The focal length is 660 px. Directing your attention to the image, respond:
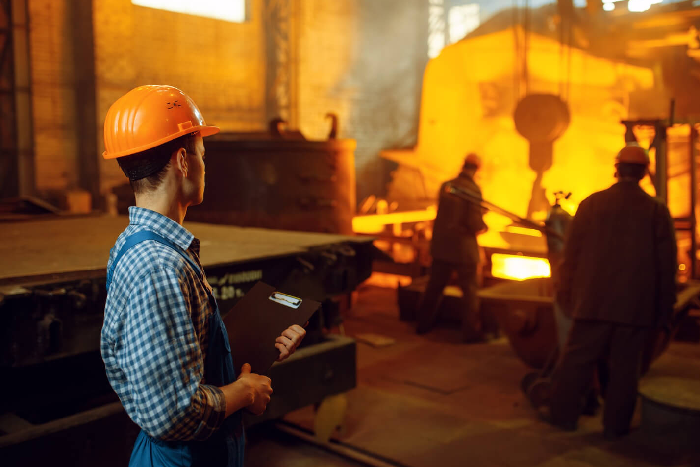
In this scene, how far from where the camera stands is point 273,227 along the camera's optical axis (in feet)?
22.1

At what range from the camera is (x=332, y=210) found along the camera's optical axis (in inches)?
280

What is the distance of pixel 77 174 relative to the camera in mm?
11223

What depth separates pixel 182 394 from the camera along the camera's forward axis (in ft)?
4.53

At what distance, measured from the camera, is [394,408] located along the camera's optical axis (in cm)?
472

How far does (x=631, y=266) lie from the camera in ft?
13.3

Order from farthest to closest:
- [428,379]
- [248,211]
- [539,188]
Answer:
1. [539,188]
2. [248,211]
3. [428,379]

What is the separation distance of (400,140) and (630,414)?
1344 centimetres

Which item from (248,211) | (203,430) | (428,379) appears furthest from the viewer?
(248,211)

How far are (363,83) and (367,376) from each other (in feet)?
38.0

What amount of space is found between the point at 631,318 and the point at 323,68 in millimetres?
11884

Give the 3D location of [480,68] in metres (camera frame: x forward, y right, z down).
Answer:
(12.77, 2.52, -3.19)

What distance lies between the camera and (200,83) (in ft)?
42.0

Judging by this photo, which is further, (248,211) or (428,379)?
(248,211)

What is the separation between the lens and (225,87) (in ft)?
43.5

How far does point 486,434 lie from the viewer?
167 inches

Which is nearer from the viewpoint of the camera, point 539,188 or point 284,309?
point 284,309

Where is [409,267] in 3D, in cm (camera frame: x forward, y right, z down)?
(830, 74, 42)

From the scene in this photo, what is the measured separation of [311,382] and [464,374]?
2.31 meters

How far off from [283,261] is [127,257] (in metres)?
1.94

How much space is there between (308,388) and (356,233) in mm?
5690

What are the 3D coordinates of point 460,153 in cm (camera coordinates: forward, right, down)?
(1327, 222, -161)

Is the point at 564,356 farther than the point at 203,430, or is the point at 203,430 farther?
the point at 564,356
